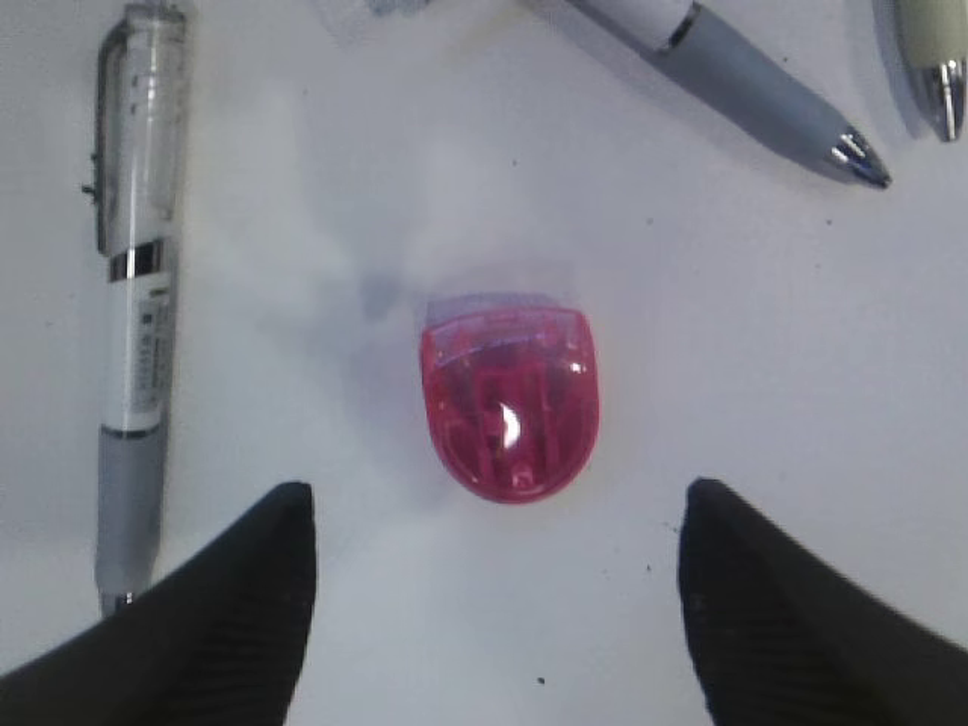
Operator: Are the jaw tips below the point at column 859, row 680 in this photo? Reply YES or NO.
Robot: NO.
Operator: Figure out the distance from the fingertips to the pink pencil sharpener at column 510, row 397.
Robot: Around 38 millimeters to the pink pencil sharpener at column 510, row 397.
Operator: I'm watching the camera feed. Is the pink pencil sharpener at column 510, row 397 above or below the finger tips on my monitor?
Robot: In the camera image, the pink pencil sharpener at column 510, row 397 is above the finger tips.
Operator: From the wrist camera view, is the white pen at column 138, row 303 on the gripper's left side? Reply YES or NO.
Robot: YES
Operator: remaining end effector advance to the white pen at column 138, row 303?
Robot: Approximately 42 millimeters.
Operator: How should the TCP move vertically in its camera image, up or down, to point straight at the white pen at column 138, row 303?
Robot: I'd say up.
